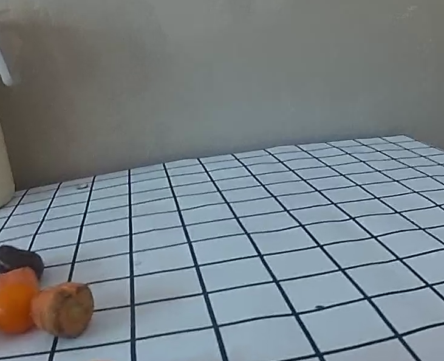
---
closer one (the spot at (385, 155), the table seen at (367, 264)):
the table seen at (367, 264)
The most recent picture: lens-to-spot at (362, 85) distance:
660 mm
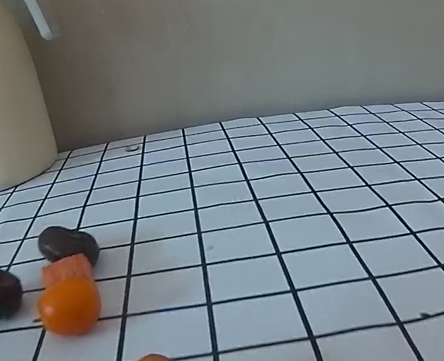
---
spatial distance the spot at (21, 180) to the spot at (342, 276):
361 mm
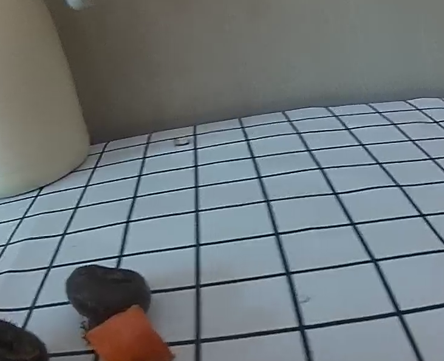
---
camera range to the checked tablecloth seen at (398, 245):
238 mm
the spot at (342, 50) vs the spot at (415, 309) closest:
the spot at (415, 309)
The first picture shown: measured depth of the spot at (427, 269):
285 mm
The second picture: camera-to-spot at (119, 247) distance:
305 mm
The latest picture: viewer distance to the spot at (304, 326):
192 mm
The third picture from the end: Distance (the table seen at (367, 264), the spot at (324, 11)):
447 mm
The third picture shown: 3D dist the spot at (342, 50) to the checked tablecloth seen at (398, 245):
291 mm
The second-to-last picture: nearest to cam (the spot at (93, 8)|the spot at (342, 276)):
the spot at (342, 276)
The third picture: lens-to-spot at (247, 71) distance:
473 mm
